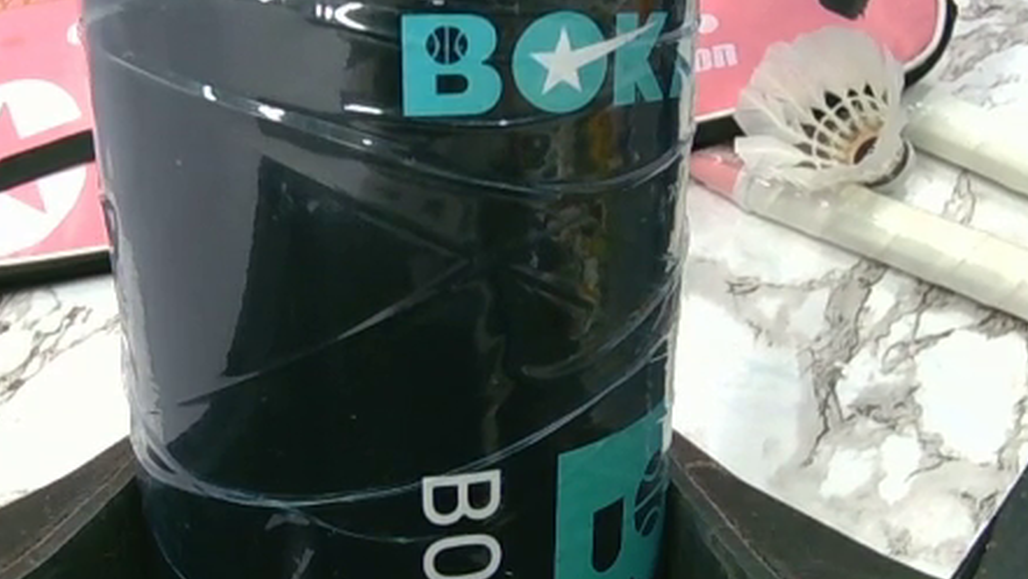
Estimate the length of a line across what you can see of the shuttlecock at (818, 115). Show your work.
Real size ≈ 6.3 cm
Opposite edges: (812, 34), (825, 189)
Apparent size = sqrt((825 - 812)^2 + (189 - 34)^2) = 156 px
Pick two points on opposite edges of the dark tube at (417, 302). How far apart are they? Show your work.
Real size ≈ 5.7 cm
Opposite edges: (122, 302), (675, 302)
Apparent size = 675 - 122 = 553 px
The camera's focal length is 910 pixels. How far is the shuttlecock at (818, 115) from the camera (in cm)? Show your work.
Depth = focal length * real size / apparent size = 910 * 6.3 / 156 = 36.8 cm
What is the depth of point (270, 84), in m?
0.074
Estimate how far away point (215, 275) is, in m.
0.082
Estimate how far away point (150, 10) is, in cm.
7.7
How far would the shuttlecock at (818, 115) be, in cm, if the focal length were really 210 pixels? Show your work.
Depth = focal length * real size / apparent size = 210 * 6.3 / 156 = 8.5 cm
